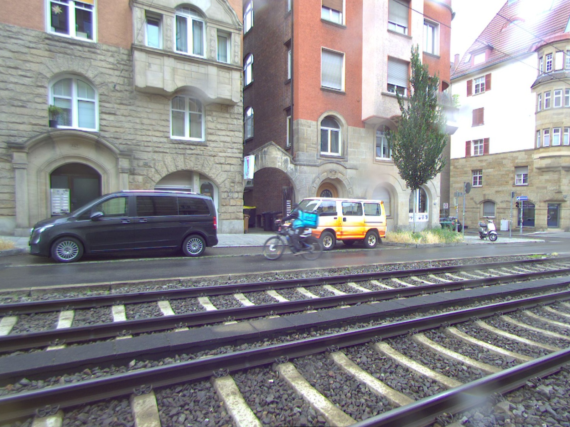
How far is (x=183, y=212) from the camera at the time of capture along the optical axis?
34.8 ft

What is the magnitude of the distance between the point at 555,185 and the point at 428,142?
23274 millimetres

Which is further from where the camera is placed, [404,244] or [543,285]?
[404,244]

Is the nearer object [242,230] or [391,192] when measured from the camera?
[242,230]

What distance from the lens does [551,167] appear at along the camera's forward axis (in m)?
30.6

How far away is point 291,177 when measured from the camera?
17719mm

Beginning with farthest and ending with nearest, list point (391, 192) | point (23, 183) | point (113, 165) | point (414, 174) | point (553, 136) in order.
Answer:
point (553, 136) > point (391, 192) > point (414, 174) > point (113, 165) > point (23, 183)

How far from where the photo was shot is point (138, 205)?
1014cm

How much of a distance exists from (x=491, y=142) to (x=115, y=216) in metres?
37.5

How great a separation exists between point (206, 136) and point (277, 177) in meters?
5.24

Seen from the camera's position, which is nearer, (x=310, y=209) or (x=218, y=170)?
(x=310, y=209)

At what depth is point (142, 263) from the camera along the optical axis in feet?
32.4

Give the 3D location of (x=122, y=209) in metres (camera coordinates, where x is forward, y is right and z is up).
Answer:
(9.95, -4.46, 0.10)

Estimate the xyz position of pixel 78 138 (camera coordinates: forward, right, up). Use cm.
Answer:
(1354, -764, 268)

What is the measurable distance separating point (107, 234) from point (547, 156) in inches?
1408

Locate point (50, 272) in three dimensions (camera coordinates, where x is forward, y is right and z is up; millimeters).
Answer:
(7588, -4857, -1174)

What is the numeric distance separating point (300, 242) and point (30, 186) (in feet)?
32.3

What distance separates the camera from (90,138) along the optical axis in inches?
538

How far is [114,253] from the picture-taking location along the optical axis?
1024 cm

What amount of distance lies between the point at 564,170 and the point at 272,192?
28384 mm

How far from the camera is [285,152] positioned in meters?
17.5

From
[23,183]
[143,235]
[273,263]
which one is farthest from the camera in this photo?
[23,183]

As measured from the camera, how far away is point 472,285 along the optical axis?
722 cm
